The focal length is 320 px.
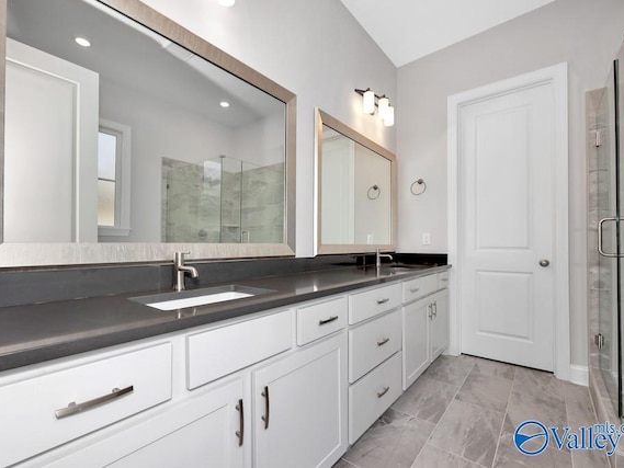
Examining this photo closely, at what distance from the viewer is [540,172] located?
8.49 ft

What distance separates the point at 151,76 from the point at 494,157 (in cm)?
268

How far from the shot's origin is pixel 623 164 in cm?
169

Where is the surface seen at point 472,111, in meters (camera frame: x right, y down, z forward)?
(1.42, -1.09, 2.90)

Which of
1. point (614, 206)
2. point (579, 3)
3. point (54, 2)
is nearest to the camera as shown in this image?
point (54, 2)

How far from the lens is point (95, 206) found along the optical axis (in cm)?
108

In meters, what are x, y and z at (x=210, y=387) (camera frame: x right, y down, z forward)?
(-0.28, 0.42, 0.85)

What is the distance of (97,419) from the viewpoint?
62 cm

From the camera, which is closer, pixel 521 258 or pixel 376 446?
pixel 376 446

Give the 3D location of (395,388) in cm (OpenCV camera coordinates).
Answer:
(47, 89, 185)

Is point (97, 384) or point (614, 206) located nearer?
point (97, 384)

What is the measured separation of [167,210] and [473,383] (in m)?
2.32

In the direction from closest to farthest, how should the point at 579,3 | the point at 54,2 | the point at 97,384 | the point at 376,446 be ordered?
the point at 97,384
the point at 54,2
the point at 376,446
the point at 579,3

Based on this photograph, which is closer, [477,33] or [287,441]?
[287,441]

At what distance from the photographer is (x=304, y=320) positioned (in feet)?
3.88

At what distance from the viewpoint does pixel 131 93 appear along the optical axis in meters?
1.18

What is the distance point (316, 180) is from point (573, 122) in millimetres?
1976

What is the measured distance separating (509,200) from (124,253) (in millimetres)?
2817

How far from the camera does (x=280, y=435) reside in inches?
41.8

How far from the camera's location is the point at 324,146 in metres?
2.19

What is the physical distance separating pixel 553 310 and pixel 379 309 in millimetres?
1706

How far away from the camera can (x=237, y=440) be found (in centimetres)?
92

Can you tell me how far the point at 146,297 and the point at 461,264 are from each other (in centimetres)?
264
